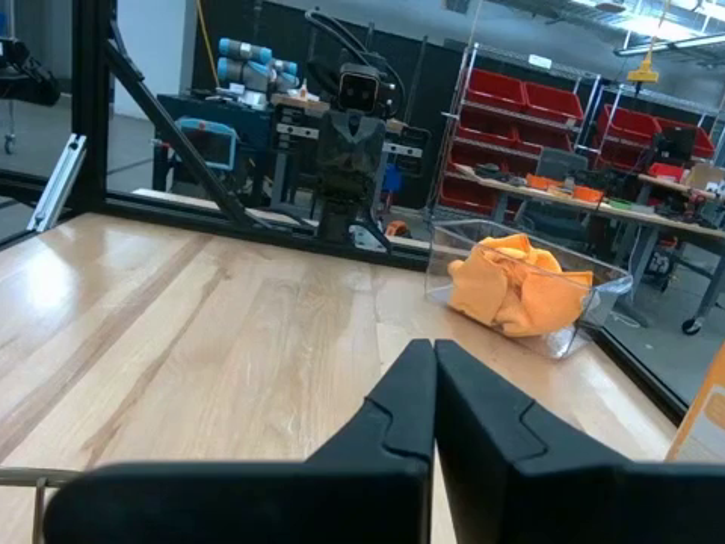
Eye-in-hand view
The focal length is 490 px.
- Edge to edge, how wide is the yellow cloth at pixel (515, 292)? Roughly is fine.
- Looks like 0.15 metres.
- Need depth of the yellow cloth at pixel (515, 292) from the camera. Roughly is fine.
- Roughly 0.58 metres from the viewpoint.
